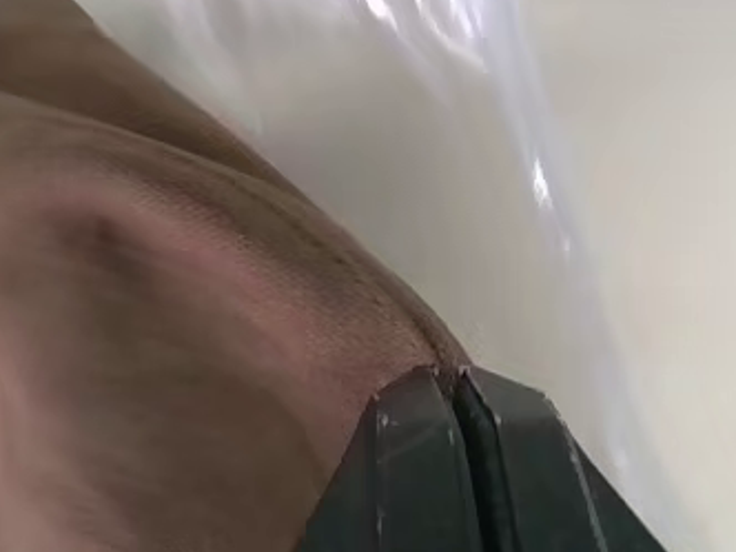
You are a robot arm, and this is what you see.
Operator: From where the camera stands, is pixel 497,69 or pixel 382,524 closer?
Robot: Pixel 382,524
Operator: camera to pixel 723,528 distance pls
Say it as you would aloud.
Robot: Eleven centimetres
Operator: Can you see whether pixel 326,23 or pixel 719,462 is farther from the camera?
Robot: Pixel 326,23
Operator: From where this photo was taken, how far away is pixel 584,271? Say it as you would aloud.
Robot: Twelve centimetres
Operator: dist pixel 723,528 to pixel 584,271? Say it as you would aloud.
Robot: Four centimetres
